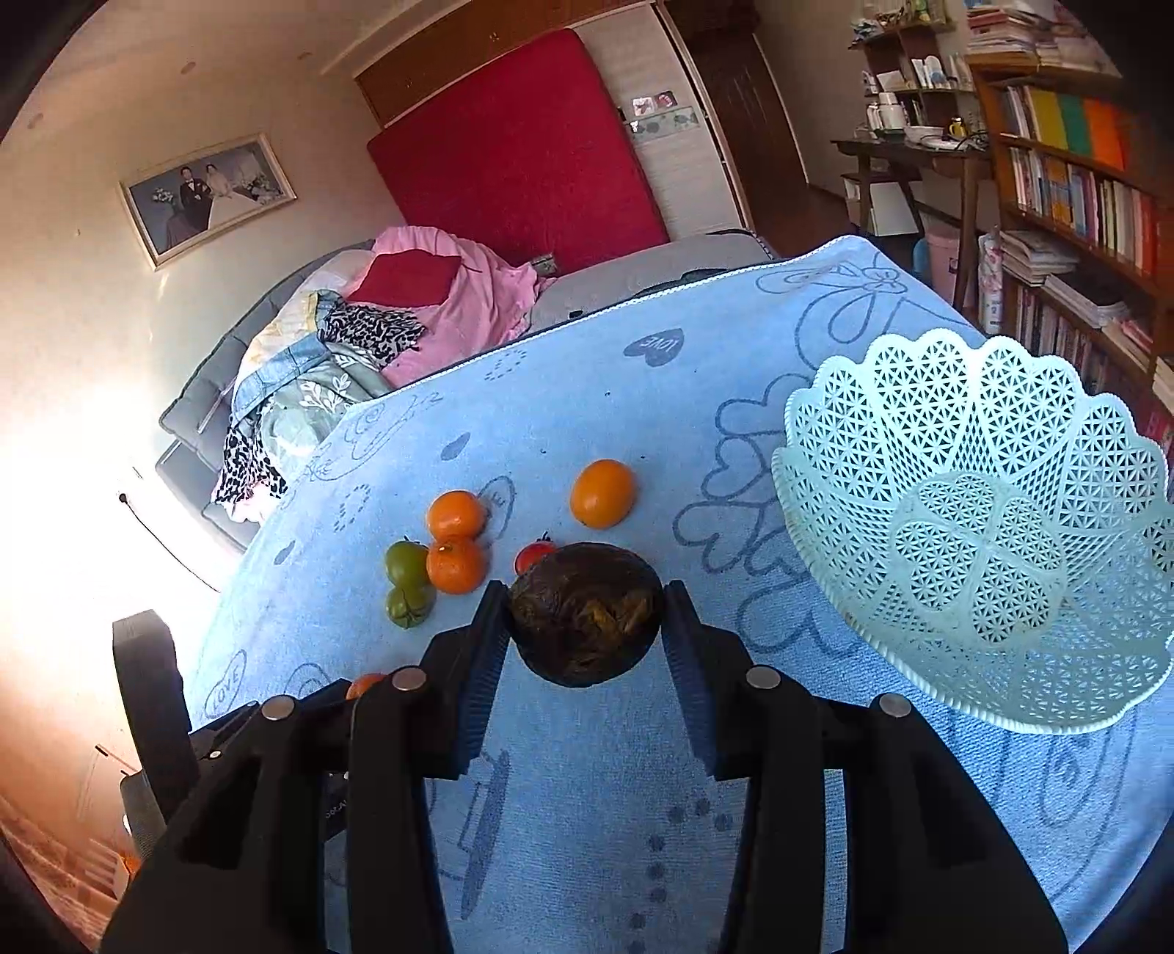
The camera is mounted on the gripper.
[INFO] the rough dark fruit at pixel (585,610) span across (inches): 1.5
